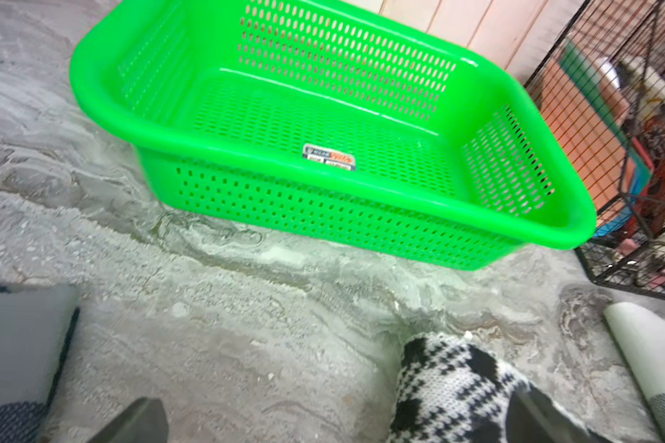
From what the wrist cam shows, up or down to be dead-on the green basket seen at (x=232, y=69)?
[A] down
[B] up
[B] up
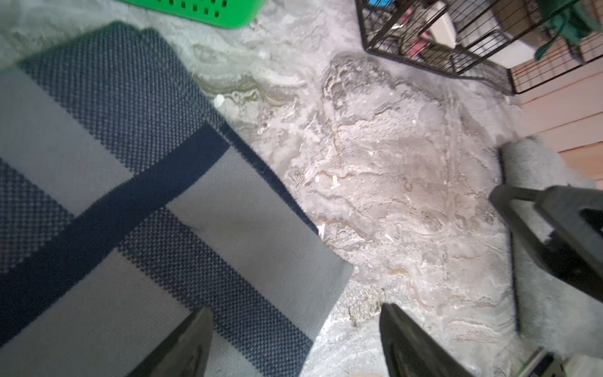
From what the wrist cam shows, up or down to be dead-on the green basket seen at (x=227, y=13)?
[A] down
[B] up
[B] up
